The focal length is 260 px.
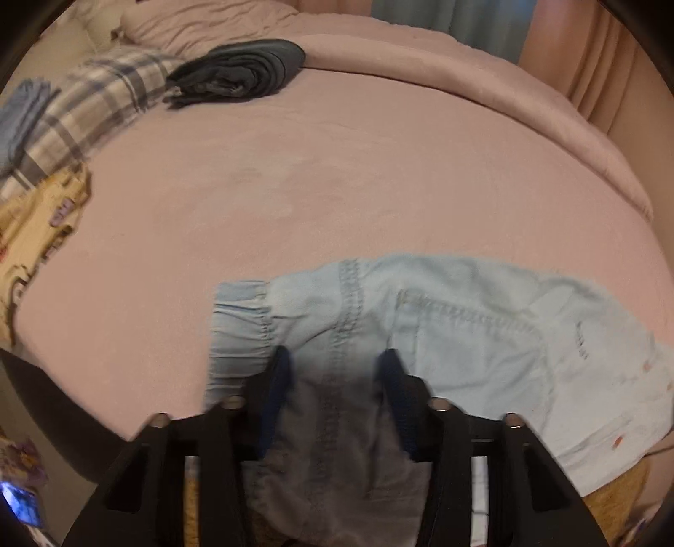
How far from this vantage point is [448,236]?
180 mm

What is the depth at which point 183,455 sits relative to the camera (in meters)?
0.061

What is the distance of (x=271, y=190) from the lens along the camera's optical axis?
0.645 ft

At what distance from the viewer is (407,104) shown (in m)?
0.324

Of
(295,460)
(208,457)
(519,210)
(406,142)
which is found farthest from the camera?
(406,142)

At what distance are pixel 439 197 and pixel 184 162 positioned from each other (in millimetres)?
260

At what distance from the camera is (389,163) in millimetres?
225

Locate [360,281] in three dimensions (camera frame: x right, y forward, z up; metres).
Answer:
(0.014, 0.142, 0.002)

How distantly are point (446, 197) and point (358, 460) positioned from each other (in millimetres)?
210

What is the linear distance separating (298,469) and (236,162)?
0.822ft

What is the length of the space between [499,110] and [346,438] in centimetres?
63.8

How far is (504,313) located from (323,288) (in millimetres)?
117

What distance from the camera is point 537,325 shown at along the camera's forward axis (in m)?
0.136

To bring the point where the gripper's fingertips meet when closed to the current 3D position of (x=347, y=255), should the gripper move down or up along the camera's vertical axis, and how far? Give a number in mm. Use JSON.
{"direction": "up", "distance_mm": 54}

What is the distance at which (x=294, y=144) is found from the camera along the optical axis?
0.235 m

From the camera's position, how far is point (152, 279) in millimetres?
150

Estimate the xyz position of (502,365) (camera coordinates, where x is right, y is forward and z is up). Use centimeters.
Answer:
(9.9, 12.4, -4.8)

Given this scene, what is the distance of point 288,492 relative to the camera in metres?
0.090

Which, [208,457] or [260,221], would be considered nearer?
[208,457]

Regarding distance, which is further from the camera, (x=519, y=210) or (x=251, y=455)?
(x=519, y=210)

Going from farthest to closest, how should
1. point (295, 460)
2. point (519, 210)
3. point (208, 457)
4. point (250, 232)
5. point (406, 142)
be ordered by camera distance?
point (406, 142)
point (519, 210)
point (250, 232)
point (295, 460)
point (208, 457)

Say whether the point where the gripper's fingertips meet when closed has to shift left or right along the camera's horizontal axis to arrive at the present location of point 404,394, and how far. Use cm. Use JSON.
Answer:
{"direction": "right", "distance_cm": 2.5}

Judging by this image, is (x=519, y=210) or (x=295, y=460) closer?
(x=295, y=460)

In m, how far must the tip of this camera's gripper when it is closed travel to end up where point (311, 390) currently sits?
0.024

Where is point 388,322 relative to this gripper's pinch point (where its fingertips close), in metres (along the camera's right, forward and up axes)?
(0.028, 0.001, 0.016)

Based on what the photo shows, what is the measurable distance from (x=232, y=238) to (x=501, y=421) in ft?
0.605

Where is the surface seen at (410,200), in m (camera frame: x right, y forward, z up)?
(0.063, 0.198, 0.070)
